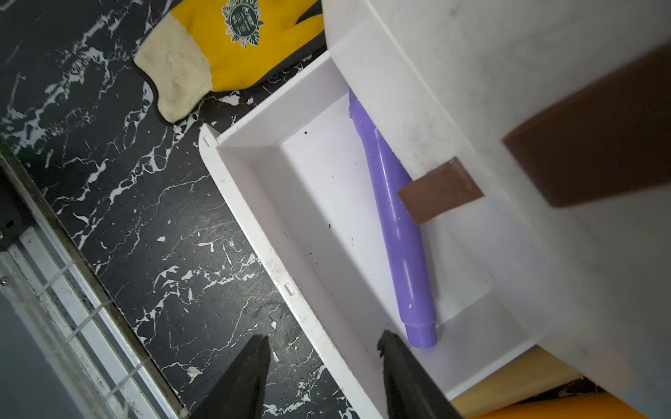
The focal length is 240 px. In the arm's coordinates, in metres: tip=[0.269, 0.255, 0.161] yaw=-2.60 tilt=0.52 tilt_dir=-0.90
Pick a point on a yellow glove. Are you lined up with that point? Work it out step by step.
Yellow glove: pixel (215, 47)
Spot straight below the gripper: (341, 273)
Offset right in the picture ≈ -0.127 m
Offset up in the picture ≈ 0.210 m
Picture right, in the arm's axes = (cos(yaw), sin(yaw)) = (cos(-2.60), sin(-2.60)) = (-0.857, -0.516)
Picture up, in the arm's axes = (-sin(yaw), cos(yaw)) = (0.516, -0.857)
Move = offset right * picture right + offset up * picture up = -0.127 * (-0.857, -0.516) + 0.210 * (0.516, -0.857) = (0.217, -0.114) m
Target = tip + move = (0.269, 0.255) + (0.217, -0.114) = (0.486, 0.141) m
Distance to move = sqrt(0.217^2 + (-0.114)^2) = 0.245 m
Lined up (within 0.02 m)? 0.245 >= 0.02, so no
